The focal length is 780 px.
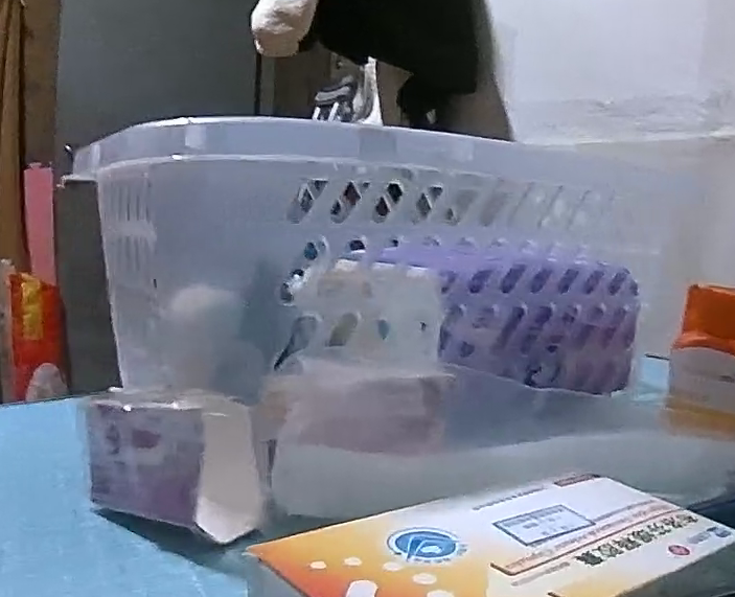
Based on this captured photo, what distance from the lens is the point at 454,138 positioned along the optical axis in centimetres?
28.0

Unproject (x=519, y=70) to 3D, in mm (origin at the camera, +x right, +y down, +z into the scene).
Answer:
(274, -443, 1428)

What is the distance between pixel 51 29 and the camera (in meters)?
2.454

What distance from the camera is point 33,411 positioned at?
14.85 inches

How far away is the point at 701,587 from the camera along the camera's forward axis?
7.04 inches

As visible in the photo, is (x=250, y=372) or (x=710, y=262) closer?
(x=250, y=372)

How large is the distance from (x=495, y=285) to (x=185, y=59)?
2.602 m

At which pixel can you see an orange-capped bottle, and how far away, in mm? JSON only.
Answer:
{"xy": [721, 364], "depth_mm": 313}

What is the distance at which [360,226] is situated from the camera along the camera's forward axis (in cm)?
27.8

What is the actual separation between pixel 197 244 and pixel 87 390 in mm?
2530

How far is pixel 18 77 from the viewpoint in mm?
2495

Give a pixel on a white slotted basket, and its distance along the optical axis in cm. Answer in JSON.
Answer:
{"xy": [359, 238], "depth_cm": 28.0}

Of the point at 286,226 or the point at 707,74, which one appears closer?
the point at 286,226

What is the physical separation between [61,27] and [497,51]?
65.81 inches

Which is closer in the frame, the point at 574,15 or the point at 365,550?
the point at 365,550

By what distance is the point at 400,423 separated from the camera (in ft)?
0.849

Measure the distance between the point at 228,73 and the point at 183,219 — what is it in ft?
8.709

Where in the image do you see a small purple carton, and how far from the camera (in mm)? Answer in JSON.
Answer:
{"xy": [165, 468], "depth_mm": 229}

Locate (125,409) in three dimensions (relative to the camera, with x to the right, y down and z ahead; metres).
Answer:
(-0.078, 0.033, 0.242)

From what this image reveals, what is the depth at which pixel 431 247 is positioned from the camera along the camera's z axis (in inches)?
11.67
